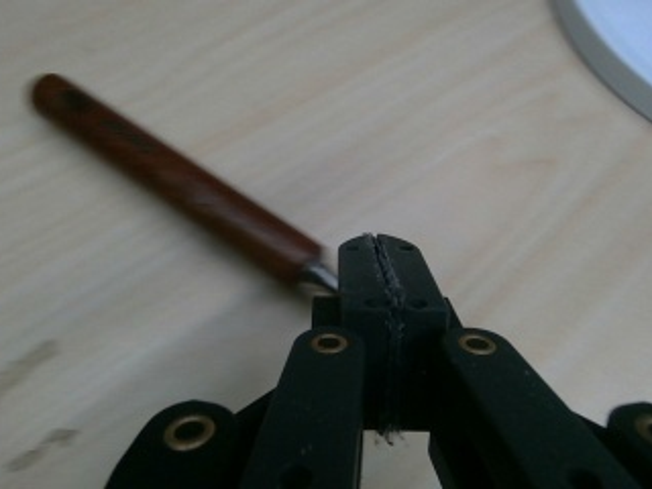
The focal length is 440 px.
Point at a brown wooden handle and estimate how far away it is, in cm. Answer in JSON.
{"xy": [278, 247], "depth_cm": 14.2}
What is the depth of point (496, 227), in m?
0.163
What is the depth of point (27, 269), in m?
0.148
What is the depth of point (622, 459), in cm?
5.6
